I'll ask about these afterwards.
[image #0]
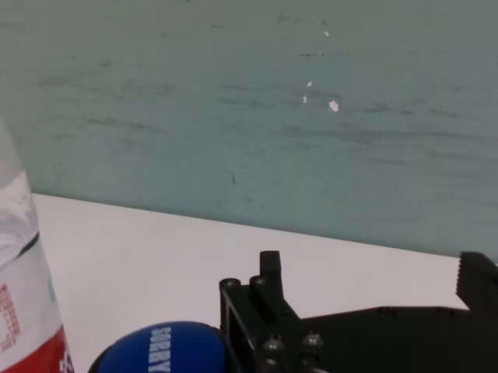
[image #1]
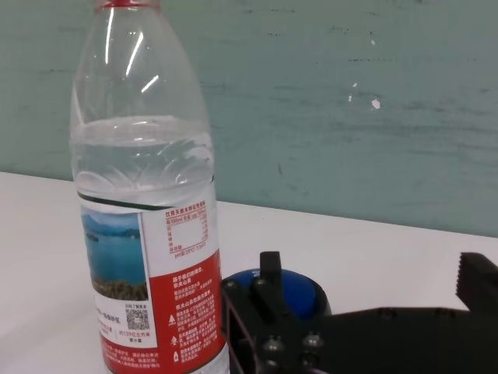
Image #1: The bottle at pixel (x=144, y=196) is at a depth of 7.7 in.
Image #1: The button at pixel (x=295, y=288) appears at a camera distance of 11.9 in.
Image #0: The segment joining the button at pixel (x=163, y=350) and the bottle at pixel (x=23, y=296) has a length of 3.8 in.
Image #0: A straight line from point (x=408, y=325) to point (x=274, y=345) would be 1.4 in long.
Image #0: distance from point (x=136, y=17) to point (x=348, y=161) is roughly 9.7 in
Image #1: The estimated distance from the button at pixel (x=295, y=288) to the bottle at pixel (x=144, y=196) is 5.6 in.
